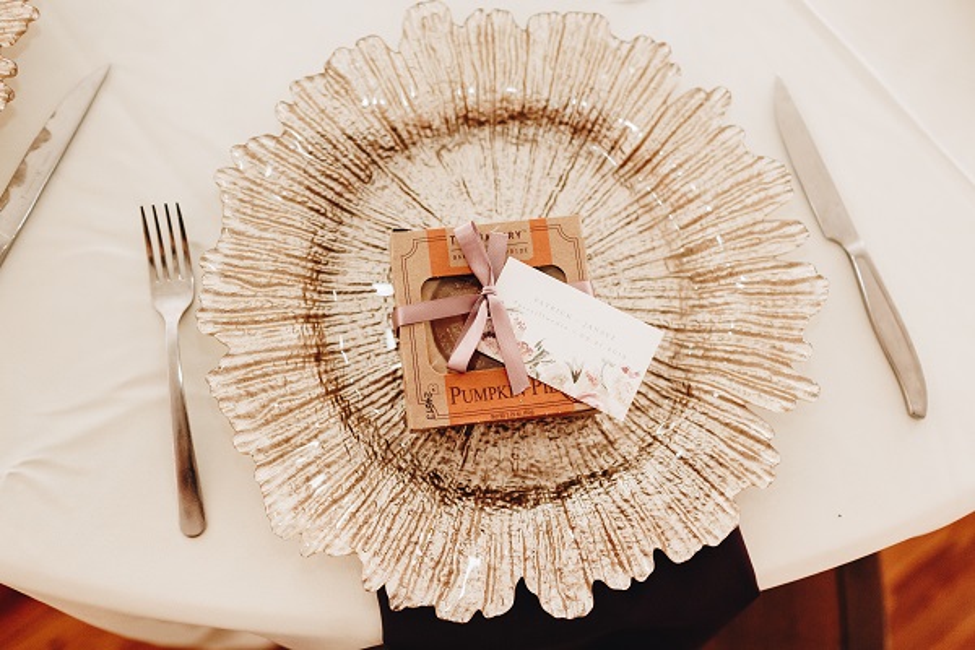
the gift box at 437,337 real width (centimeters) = 11
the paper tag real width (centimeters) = 5
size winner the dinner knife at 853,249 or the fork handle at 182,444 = dinner knife
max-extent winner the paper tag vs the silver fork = silver fork
